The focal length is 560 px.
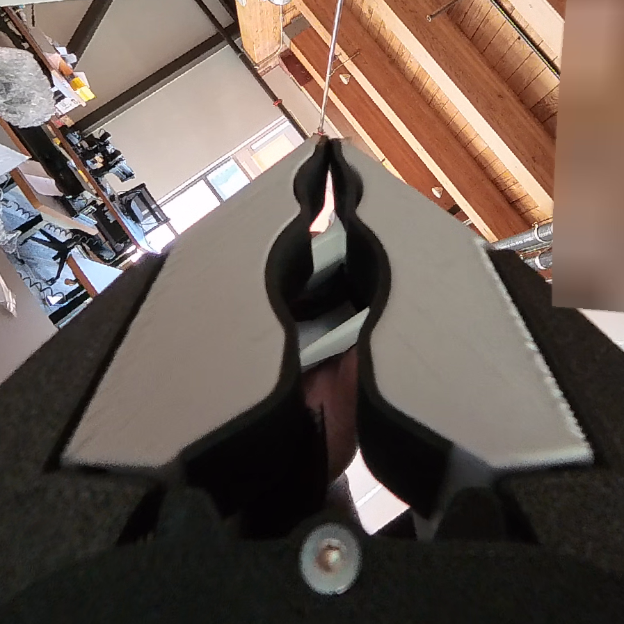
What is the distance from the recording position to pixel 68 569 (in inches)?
2.29

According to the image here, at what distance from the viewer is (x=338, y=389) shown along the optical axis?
0.290m

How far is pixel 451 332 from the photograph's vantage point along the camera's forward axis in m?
0.081

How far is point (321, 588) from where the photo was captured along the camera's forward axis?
0.057 m

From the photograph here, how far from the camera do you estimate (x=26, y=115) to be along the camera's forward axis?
567 millimetres

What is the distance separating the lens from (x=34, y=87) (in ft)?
1.826

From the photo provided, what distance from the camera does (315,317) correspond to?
0.270m

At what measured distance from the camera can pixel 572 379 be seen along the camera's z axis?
0.075m

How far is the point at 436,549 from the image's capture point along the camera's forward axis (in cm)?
5.8
